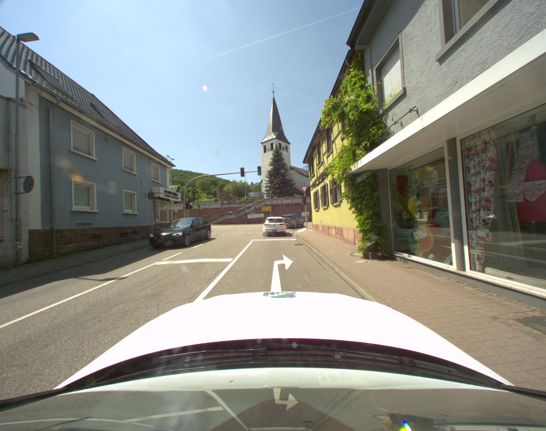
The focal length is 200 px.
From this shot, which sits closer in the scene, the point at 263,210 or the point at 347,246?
the point at 347,246

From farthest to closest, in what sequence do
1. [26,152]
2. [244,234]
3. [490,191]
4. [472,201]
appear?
[244,234], [26,152], [490,191], [472,201]

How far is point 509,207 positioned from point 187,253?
942 cm

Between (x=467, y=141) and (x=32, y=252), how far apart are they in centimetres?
1340

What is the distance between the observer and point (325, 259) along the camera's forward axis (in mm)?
6678

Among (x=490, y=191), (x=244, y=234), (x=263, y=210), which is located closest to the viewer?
(x=490, y=191)

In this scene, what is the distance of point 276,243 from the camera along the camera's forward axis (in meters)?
11.1

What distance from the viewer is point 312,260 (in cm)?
680

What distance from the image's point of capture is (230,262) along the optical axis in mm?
6724

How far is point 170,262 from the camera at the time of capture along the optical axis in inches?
275

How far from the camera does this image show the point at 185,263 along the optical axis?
6.69 meters

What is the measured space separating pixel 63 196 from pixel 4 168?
2.09 metres

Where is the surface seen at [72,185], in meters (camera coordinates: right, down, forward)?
(-9.38, -1.28, 9.37)

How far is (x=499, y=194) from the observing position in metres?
3.56

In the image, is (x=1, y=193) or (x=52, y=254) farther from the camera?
(x=52, y=254)

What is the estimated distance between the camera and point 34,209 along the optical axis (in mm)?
7762

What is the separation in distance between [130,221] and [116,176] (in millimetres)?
2902

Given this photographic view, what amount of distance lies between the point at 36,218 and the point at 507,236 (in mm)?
14059

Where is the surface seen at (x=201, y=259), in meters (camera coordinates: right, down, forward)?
(-2.60, 1.56, 7.09)

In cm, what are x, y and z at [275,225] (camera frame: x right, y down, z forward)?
(-7, 83, 1476)

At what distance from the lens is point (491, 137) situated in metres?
3.27

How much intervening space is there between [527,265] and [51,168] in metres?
14.8
